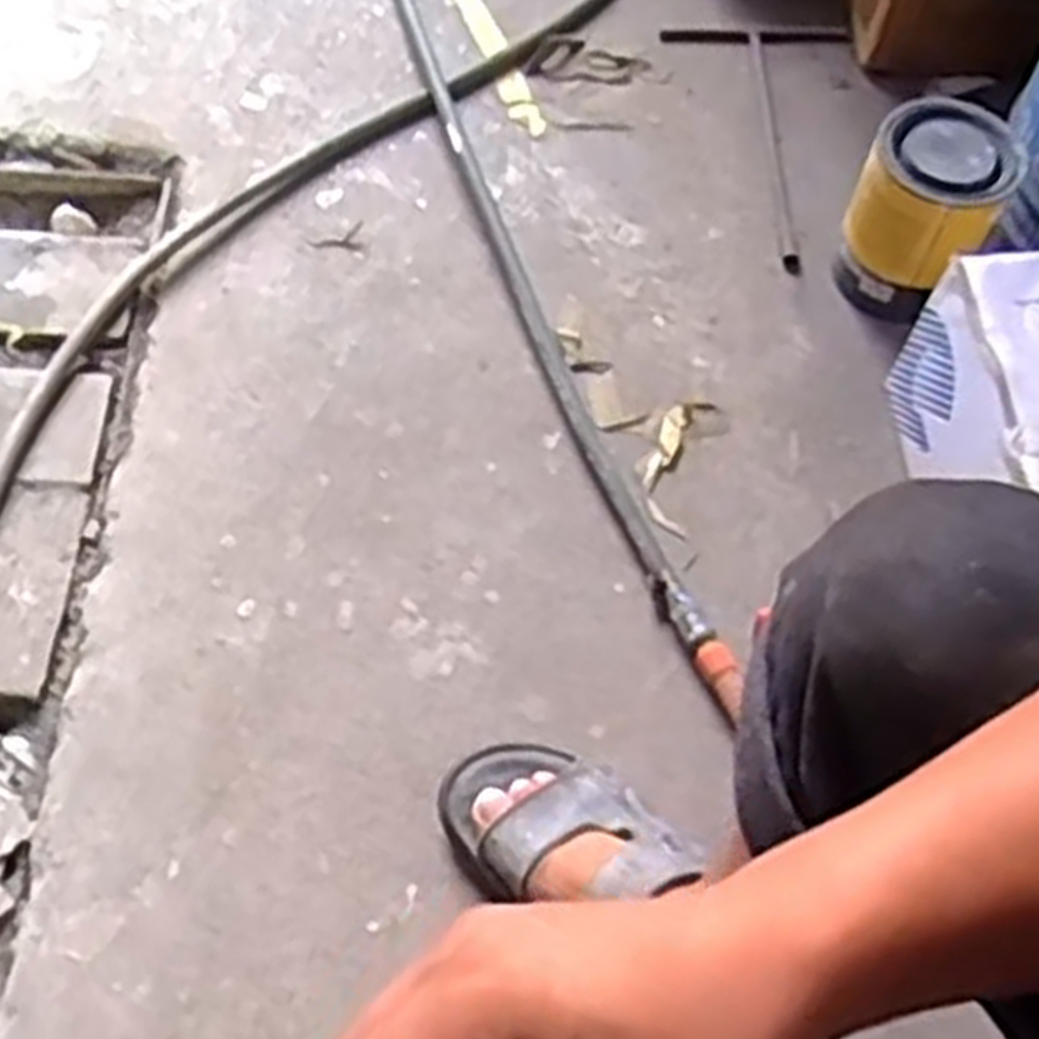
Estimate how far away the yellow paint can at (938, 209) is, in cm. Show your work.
Edge pixels: (973, 103), (870, 316)
True size ≈ 18.6 cm
Size in pixels = √((973 - 870)² + (316 - 103)²) = 237 px
Focal length ≈ 1330 px
Distance = focal length · true size / size in pixels = 1330 · 18.6 / 237 = 104.4 cm
